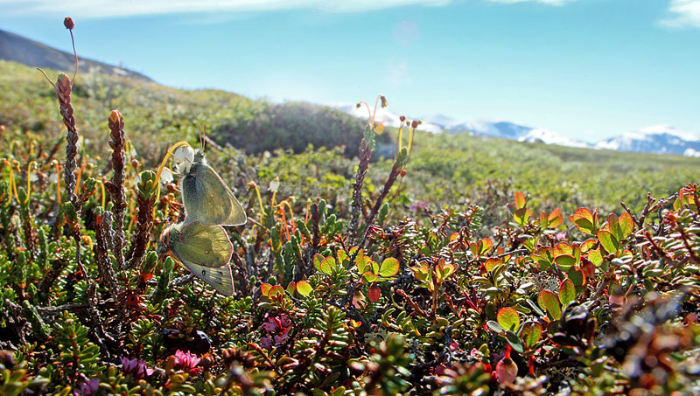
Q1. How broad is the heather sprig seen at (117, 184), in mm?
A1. 6 millimeters

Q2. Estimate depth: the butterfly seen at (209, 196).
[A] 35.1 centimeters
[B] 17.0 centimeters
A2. B

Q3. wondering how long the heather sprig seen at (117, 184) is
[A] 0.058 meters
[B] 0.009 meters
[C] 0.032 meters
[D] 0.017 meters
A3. A

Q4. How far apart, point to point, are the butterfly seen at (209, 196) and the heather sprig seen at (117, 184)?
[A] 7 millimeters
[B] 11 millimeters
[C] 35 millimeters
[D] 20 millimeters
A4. C

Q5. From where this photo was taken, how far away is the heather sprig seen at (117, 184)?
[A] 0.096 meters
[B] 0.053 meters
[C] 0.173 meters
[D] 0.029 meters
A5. C

